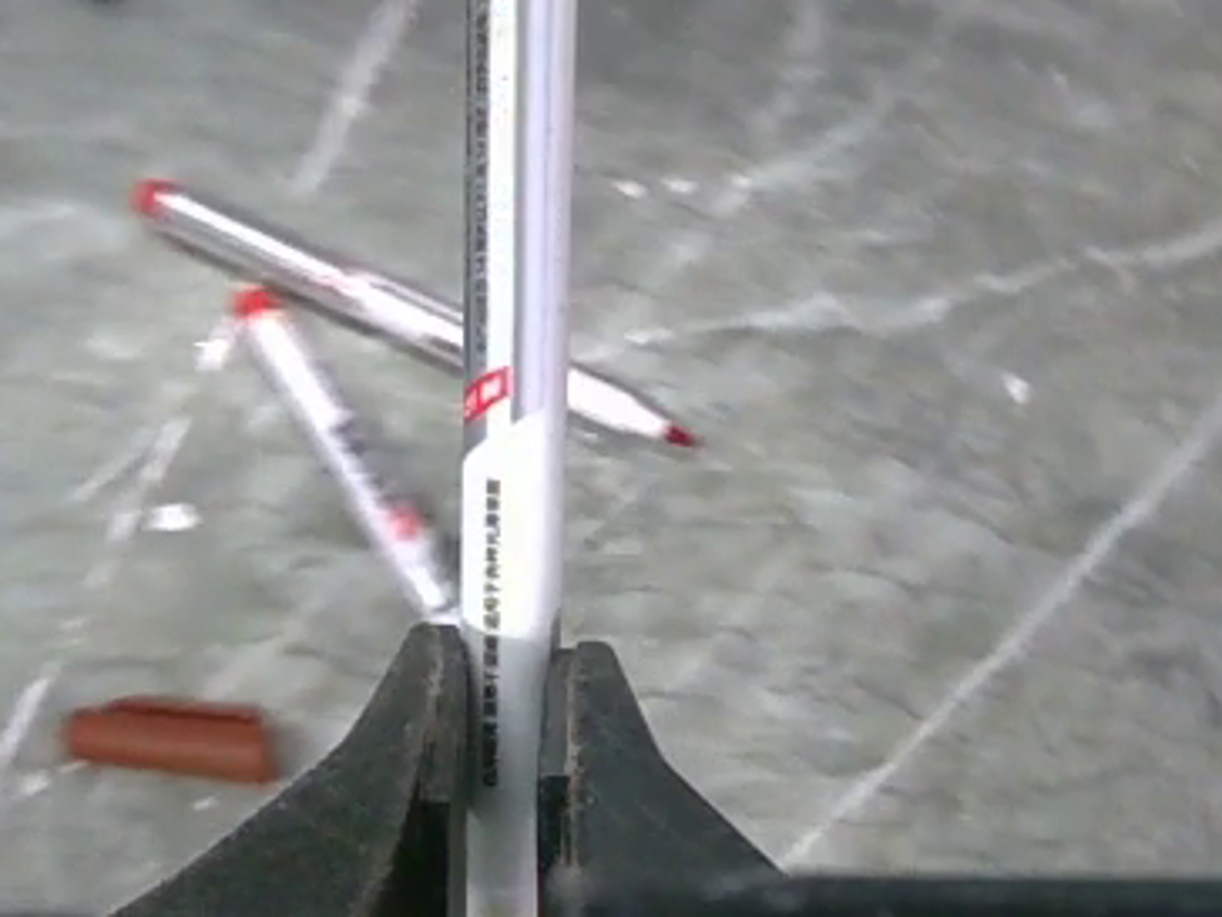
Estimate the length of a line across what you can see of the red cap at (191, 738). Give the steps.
Physical span ≈ 4.3 cm
Edge pixels: (65, 723), (279, 749)
Span in pixels = √((279 − 65)² + (749 − 723)²) = 216 px
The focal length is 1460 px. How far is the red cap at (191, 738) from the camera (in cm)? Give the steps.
Depth = focal length × physical span / span in pixels = 1460 × 4.3 / 216 = 29.1 cm
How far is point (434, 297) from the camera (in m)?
0.316
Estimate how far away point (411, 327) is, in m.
0.310
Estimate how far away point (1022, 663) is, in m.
0.284
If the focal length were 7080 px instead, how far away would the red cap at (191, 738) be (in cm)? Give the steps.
Depth = focal length × physical span / span in pixels = 7080 × 4.3 / 216 = 140.9 cm
